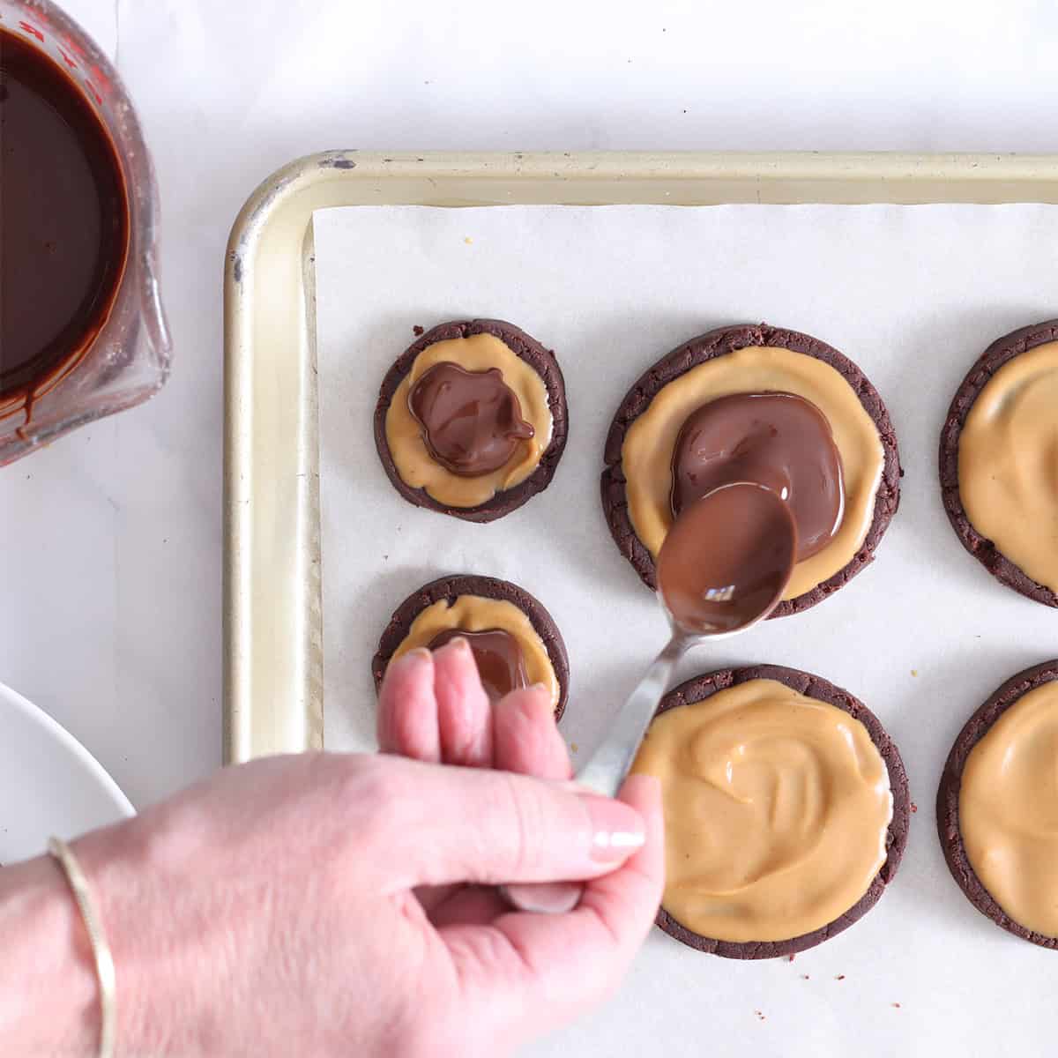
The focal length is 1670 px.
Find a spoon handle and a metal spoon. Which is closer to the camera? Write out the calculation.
Spoon handle: at (605, 773), depth ≈ 39.8 cm
Metal spoon: at (698, 608), depth ≈ 45.4 cm
Compare the depths: 39.8 < 45.4
Closer: spoon handle
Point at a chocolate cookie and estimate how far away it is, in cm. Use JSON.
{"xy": [894, 826], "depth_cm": 47.8}
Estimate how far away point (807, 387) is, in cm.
47.3
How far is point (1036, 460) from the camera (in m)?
0.472
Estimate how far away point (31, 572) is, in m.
0.495
